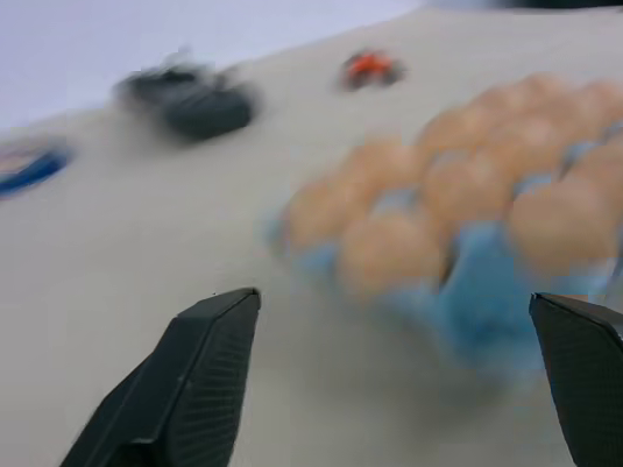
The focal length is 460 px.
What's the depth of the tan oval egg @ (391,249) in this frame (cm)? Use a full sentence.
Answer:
The distance between the lens and the tan oval egg @ (391,249) is 16.8 centimeters.
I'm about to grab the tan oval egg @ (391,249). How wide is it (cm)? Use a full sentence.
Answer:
The breadth of the tan oval egg @ (391,249) is about 3.9 centimeters.
